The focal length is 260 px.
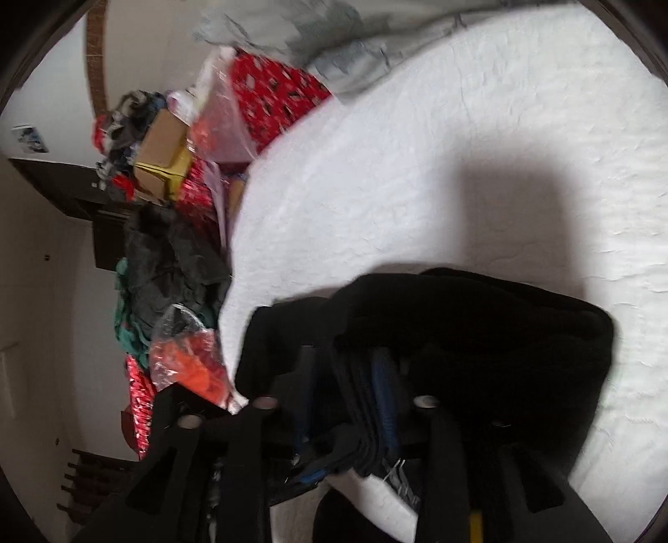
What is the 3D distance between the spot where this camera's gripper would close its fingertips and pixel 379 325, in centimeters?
2.5

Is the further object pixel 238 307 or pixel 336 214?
pixel 238 307

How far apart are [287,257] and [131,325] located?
2.068ft

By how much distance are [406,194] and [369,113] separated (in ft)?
0.47

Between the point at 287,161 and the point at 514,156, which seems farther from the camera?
the point at 287,161

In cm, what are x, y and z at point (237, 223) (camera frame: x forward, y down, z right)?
(63.1, -16.7, -27.2)

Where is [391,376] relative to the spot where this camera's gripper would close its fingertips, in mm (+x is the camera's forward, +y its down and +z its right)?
(-41, -3, 18)

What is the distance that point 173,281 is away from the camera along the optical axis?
0.59 metres

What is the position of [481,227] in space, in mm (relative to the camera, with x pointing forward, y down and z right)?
(133, -34, 84)

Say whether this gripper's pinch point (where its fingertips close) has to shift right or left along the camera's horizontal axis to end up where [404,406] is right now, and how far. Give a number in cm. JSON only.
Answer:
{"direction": "right", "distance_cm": 2.0}

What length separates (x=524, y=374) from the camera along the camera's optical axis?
77 mm

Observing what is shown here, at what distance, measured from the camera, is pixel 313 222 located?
29.4 centimetres

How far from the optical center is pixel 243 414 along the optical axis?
0.07m

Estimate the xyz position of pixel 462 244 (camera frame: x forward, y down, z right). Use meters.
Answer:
(0.143, -0.026, 0.075)

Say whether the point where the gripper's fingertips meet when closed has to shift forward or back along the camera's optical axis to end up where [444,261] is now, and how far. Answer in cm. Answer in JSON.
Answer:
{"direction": "forward", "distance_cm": 2.2}

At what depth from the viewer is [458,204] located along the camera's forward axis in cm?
14.7

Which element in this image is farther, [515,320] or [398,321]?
[398,321]

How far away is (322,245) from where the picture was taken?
268 millimetres

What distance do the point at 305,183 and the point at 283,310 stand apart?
0.18 m

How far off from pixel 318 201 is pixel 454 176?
177mm

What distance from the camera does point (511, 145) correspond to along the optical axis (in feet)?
0.38

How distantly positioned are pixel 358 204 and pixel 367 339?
0.14m

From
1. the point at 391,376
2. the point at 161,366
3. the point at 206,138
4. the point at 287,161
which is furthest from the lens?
the point at 206,138

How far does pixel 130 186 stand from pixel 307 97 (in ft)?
2.57

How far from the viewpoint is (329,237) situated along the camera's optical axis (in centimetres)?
25.9

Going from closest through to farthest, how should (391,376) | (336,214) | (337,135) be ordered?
1. (391,376)
2. (336,214)
3. (337,135)

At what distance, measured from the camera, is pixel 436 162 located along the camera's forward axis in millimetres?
165
